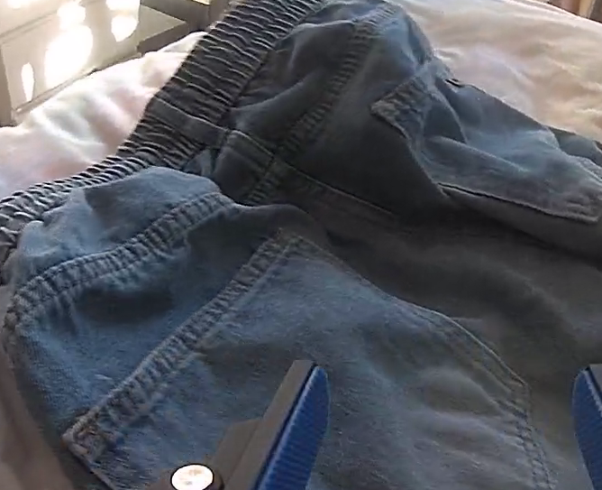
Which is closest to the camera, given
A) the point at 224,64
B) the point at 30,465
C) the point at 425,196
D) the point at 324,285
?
the point at 30,465

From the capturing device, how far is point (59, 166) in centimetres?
30.0

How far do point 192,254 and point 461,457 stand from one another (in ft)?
0.436

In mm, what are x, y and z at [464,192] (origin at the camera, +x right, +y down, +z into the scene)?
(80, -26, 264)

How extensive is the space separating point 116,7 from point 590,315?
3.548 feet

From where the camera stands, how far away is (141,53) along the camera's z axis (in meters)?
1.162

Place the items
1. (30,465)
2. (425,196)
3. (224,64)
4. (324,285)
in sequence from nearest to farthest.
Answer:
(30,465) < (324,285) < (425,196) < (224,64)

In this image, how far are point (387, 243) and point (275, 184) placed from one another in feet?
0.218

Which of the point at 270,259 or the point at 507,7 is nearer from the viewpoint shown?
the point at 270,259

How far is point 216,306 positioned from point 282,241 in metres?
0.051

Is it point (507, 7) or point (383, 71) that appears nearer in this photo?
point (383, 71)

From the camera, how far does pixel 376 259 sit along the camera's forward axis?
0.274m

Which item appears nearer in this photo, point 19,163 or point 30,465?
point 30,465

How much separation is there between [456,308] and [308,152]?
110 mm

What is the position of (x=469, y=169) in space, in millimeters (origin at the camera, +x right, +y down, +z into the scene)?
(86, -39, 274)

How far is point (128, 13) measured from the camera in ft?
3.490

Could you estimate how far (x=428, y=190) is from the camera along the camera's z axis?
26.4cm

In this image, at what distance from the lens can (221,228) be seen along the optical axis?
0.779 feet

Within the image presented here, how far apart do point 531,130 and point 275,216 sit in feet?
0.604

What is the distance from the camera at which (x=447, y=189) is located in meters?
0.266

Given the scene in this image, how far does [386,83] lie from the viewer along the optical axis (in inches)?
10.61

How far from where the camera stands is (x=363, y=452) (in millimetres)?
190

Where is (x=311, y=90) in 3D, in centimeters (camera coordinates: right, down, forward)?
(0.3, -8.1, 28.6)
